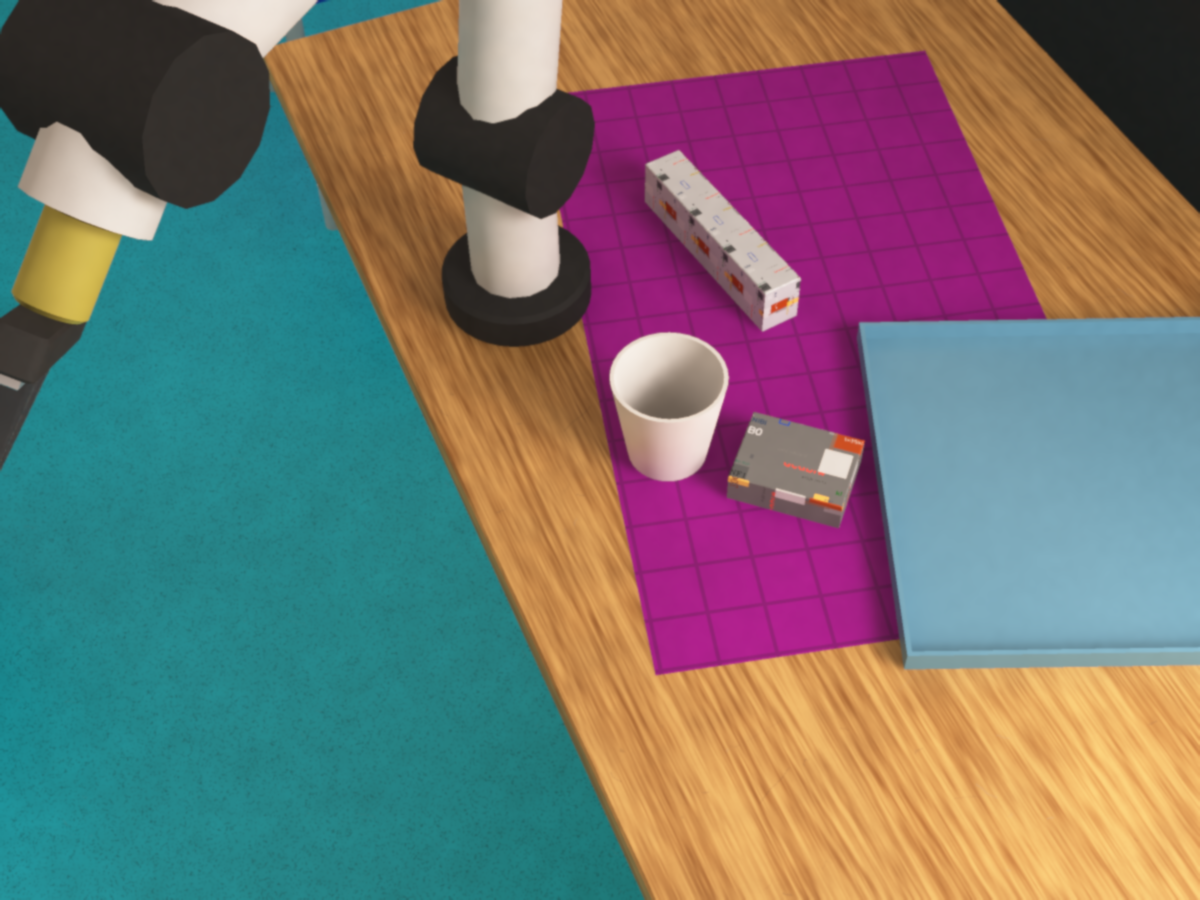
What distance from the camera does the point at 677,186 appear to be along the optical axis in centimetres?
135.0

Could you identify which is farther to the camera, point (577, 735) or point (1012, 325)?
point (1012, 325)

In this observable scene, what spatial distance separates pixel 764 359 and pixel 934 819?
16.18 inches

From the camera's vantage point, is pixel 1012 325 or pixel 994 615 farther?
pixel 1012 325

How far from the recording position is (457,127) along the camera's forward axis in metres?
1.17

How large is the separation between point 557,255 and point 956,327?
1.080ft

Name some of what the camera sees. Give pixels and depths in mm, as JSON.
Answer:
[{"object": "box", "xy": [722, 240], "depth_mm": 1309}]

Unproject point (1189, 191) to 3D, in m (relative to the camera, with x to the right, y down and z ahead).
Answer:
(0.591, -0.259, 1.589)

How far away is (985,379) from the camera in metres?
1.27

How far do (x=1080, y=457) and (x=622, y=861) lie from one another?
0.92 m

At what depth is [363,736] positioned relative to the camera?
2021 millimetres

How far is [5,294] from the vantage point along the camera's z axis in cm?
251.7

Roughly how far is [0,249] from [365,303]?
0.62 meters

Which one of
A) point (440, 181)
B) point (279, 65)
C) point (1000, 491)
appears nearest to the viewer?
point (1000, 491)

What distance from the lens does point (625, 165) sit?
1435 mm

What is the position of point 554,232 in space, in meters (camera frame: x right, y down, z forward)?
(-0.036, -0.173, 1.263)

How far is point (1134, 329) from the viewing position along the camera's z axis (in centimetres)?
128.9

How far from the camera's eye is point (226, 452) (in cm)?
231.1
